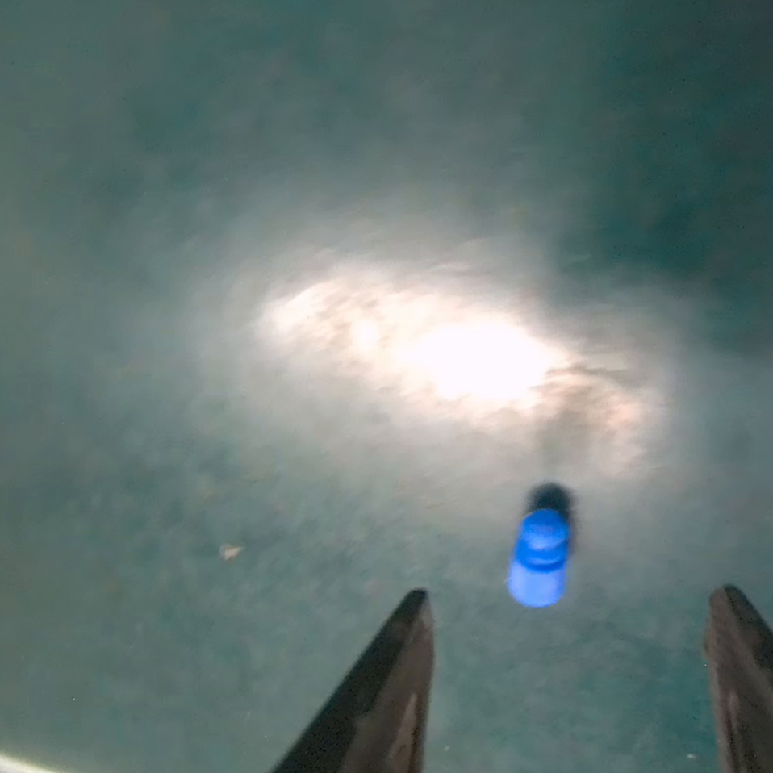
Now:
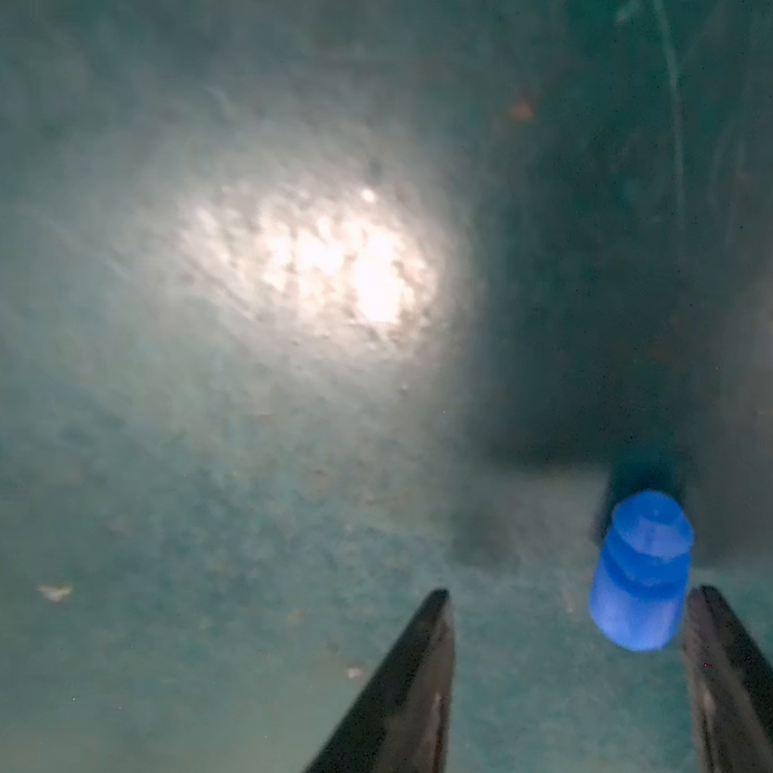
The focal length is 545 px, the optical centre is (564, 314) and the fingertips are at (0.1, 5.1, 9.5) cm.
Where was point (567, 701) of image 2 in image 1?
[547, 678]
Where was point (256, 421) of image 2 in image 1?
[370, 449]
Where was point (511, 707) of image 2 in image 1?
[508, 678]
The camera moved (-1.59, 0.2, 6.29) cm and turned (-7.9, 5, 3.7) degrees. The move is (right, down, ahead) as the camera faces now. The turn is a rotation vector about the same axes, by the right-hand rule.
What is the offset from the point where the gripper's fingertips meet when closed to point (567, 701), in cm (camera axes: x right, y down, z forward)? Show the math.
Match in image 1: (547, 678)
Lens distortion: small
Without the rotation = (547, 678) rotated by (7.9, -5, -3.7) degrees = (522, 581)
Disparity in y = 581 - 701 = -120 px
Pixels from centre = 581 - 314 = 267 px
Depth = (focal length · move down - pixels from centre · move ahead) / disparity = (545 · 0.2 - 267 · 6.29) / (-120) = (109 - 1679.43) / (-120) = -1570.43 / (-120) = 13.1 cm
Right of the camera ≈ 0.1 cm
Down from the camera ≈ 8.7 cm
From the fingertips = (right, down, depth) - fingertips = (0.1, 8.7, 13.1) - (0.1, 5.1, 9.5) = (0.0, 3.6, 3.6) cm
Between the fingers? no
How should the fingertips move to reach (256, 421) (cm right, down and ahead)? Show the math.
Match in image 1: (370, 449)
Lens distortion: small
Without the rotation = (370, 449) rotated by (7.9, -5, -3.7) degrees = (327, 388)
Disparity in x = 327 - 256 = 71 px
Pixels from centre = 327 - 564 = -237 px
Depth = (focal length · move right - pixels from centre · move ahead) / disparity = (545 · (-1.59) - (-237) · 6.29) / 71 = (-866.55 - (-1490.73)) / 71 = 624.18 / 71 = 8.8 cm
Right of the camera = (x - centre x) · depth / focal length = (256 - 564) · 8.8 / 545 = -5.0 cm
Down from the camera = (y - centre y) · depth / focal length = (421 - 314) · 8.8 / 545 = 1.7 cm
From the fingertips = (right, down, depth) - fingertips = (-5.0, 1.7, 8.8) - (0.1, 5.1, 9.5) = (-5.1, -3.4, -0.7) cm
Between the fingers? no
